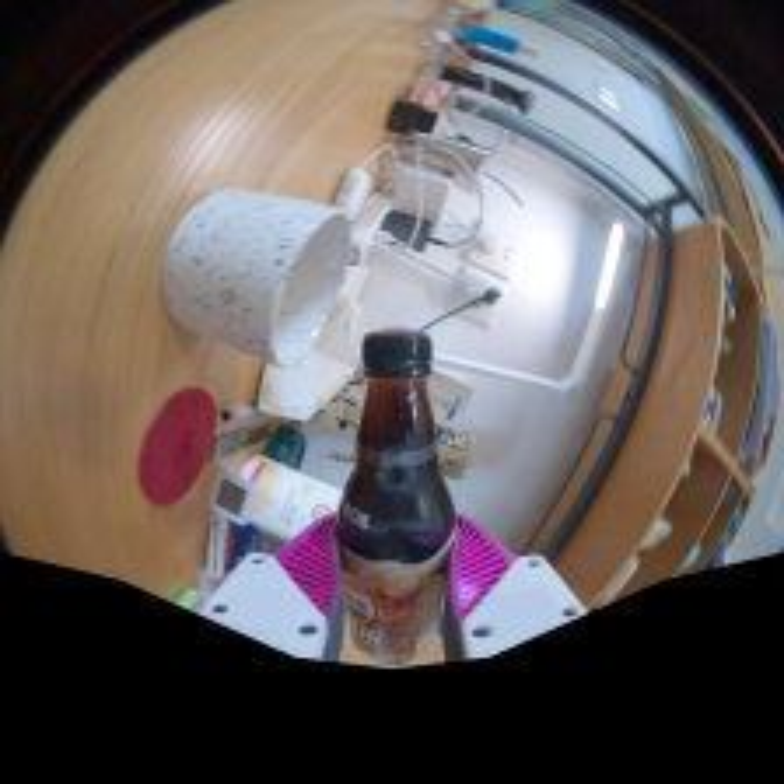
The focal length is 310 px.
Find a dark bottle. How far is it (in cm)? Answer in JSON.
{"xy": [397, 516], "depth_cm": 9.7}
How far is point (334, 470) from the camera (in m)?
0.547
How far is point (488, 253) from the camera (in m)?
0.469
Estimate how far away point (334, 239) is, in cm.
14.4
